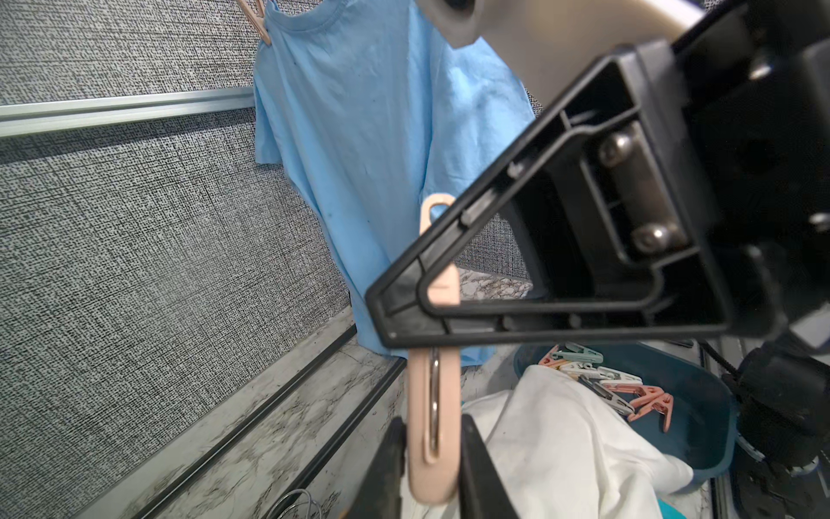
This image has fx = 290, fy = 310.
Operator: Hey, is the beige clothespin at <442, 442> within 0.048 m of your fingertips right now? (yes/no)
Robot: Yes
